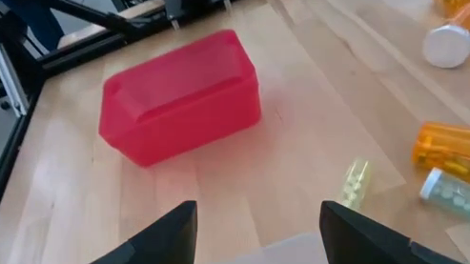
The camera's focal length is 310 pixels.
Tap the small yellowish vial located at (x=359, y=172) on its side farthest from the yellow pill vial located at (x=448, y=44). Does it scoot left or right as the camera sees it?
Right.
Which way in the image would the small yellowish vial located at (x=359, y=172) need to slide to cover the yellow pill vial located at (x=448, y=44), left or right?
Right.
